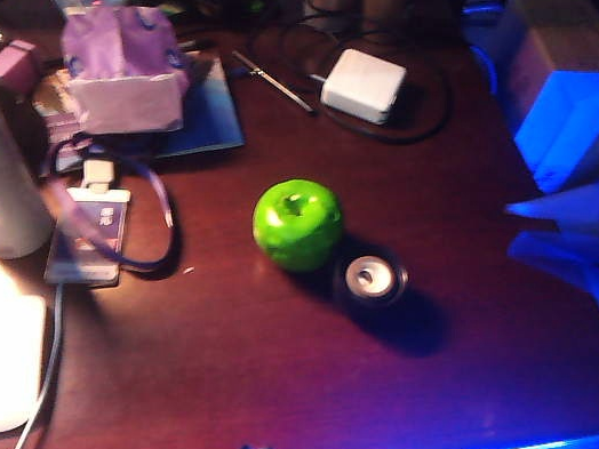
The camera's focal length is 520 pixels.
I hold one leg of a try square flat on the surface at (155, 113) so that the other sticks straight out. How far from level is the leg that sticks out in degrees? 6 degrees
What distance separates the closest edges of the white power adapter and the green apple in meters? 0.166 m
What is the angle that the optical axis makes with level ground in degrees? 54 degrees
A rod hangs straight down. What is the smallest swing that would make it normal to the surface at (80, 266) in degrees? 3 degrees
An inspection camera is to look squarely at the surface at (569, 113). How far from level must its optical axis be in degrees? 2 degrees
